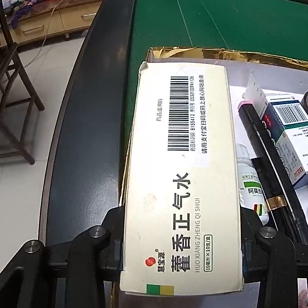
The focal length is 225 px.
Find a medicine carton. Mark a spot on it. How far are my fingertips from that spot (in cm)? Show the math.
Where the fingertips would meet: at (180, 196), depth ≈ 13.1 cm
Medicine carton: at (183, 169), depth ≈ 8.8 cm
Forward = object depth - fingertip depth = 8.8 - 13.1 = -4.3 cm
Right of the fingertips ≈ 0.1 cm
Down from the fingertips ≈ -2.3 cm
Total distance = √(forward² + right² + down²) = √((-4.3)² + 0.1² + (-2.3)²) = 4.9 cm
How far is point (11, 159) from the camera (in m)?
0.953
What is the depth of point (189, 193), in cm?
8.4
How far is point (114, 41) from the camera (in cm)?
27.0
